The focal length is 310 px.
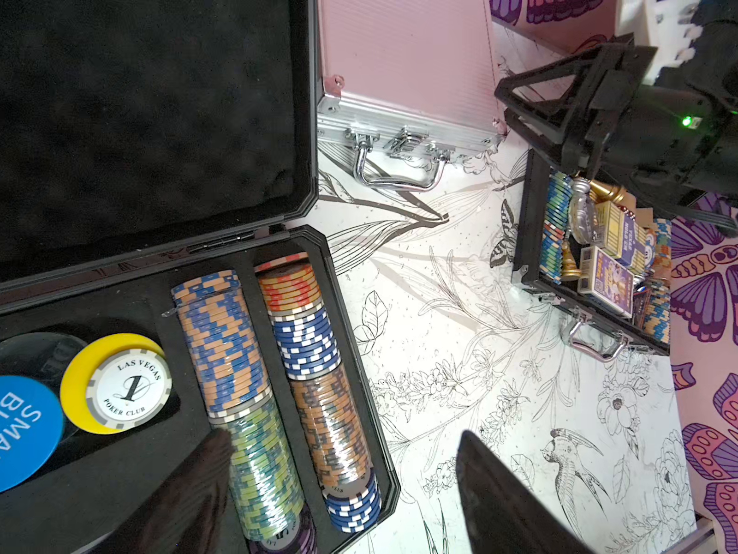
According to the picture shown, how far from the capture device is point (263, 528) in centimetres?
17.8

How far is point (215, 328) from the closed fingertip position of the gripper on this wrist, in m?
0.116

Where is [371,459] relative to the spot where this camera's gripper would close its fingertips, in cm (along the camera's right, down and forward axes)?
(0.8, 7.6, 13.4)

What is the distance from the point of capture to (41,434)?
0.142m

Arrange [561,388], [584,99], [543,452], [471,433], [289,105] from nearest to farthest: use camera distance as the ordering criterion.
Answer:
[471,433], [289,105], [584,99], [543,452], [561,388]

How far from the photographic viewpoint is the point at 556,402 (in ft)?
1.343

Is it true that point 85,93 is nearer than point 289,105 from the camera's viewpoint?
Yes

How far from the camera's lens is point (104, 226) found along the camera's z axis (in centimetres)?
16.6

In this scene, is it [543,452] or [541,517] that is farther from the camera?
[543,452]

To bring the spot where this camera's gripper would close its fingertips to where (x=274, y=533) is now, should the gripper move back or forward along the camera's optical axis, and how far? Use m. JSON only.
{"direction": "forward", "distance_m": 0.085}

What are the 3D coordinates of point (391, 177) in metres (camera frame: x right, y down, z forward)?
(0.022, -0.099, 0.330)

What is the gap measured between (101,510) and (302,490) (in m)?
0.109

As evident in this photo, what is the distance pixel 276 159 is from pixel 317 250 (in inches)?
2.61

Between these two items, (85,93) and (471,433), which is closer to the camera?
(471,433)

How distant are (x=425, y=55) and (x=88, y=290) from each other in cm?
31.5

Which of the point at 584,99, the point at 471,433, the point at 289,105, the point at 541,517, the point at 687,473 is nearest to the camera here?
the point at 541,517

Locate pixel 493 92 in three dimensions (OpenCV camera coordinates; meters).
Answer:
(0.127, -0.179, 0.329)

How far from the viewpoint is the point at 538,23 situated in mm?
490

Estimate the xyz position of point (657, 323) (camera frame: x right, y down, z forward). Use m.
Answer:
(0.408, 0.062, 0.476)

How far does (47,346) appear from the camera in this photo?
153mm

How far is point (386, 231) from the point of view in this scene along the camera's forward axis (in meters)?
0.320

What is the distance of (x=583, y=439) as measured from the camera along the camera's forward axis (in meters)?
0.425

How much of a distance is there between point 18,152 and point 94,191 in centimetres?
3.2

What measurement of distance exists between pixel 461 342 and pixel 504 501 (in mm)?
287

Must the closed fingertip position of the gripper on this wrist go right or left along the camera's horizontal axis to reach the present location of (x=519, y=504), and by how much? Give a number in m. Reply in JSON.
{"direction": "right", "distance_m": 0.039}

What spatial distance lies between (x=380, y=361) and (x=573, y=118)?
0.821 ft

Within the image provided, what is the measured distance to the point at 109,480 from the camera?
0.156 meters
